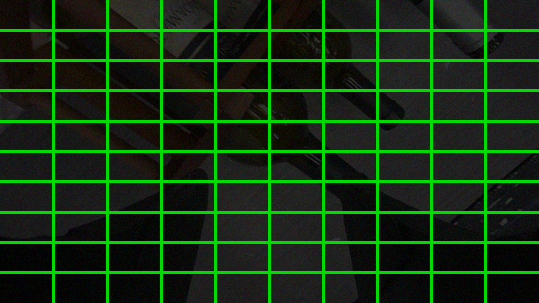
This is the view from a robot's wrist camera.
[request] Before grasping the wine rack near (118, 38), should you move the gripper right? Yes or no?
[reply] no
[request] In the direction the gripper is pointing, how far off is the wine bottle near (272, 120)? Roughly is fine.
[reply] about 2 inches
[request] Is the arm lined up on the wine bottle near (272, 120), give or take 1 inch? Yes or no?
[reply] yes
